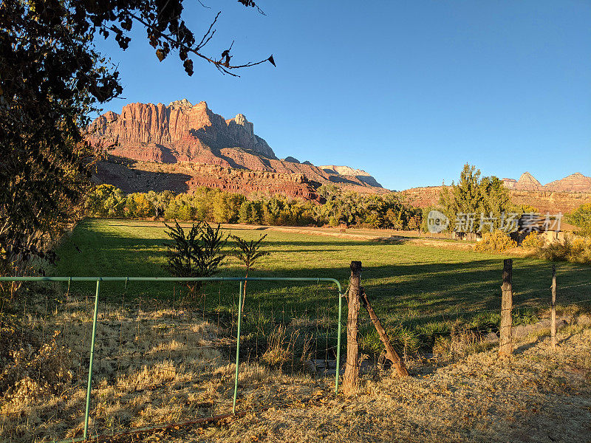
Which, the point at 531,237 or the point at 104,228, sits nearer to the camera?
the point at 531,237

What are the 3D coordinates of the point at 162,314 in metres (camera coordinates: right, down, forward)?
(-3.36, 2.35, 8.80)

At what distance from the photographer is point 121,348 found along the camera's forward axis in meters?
6.27

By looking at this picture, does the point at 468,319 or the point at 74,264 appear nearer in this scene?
the point at 468,319

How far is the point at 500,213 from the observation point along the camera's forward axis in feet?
135

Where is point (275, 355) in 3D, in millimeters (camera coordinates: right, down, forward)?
(-366, 2419, 6270)

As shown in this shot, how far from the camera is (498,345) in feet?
24.2

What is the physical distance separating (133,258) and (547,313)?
67.2 ft

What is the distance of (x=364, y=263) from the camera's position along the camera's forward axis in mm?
24766

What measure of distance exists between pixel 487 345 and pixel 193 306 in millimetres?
7649

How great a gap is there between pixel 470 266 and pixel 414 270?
586 cm

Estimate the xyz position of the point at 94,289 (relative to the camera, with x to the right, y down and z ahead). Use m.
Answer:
(-6.56, 2.23, 11.33)

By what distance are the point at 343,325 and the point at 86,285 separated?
352 inches

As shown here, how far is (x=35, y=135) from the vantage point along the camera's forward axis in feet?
11.6

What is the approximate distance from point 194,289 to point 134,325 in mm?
2845

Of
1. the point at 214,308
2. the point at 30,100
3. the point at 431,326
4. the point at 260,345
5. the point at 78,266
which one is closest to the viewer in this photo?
the point at 30,100

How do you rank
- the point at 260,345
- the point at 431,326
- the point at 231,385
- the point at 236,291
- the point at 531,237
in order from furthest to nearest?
the point at 531,237 → the point at 236,291 → the point at 431,326 → the point at 260,345 → the point at 231,385

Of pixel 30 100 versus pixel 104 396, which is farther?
pixel 104 396

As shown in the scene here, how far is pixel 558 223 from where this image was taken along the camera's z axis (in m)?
56.8

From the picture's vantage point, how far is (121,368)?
219 inches

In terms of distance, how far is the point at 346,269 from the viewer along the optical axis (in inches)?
814

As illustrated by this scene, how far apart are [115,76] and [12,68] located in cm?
73

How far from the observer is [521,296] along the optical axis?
14.2 meters
